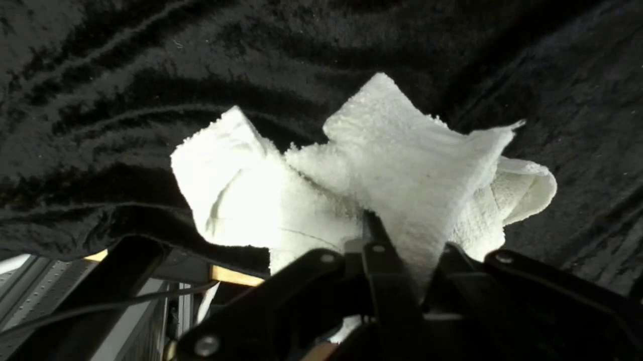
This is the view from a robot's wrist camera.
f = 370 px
- camera range to pixel (x=117, y=63): 22.0 centimetres.
- pixel (x=394, y=33) distance from viewpoint: 21.4 centimetres.
- nearer the camera, pixel (x=65, y=119) or pixel (x=379, y=125): Pixel (x=379, y=125).
- pixel (x=459, y=269) distance from lens: 11.6 centimetres.
- pixel (x=4, y=121) depth: 24.0 centimetres.
- pixel (x=379, y=125) to pixel (x=21, y=211) straight line: 24.6 centimetres.
- pixel (x=21, y=211) depth estimate: 24.8 centimetres.
- pixel (x=117, y=63)–pixel (x=65, y=119) distance: 5.4 centimetres.
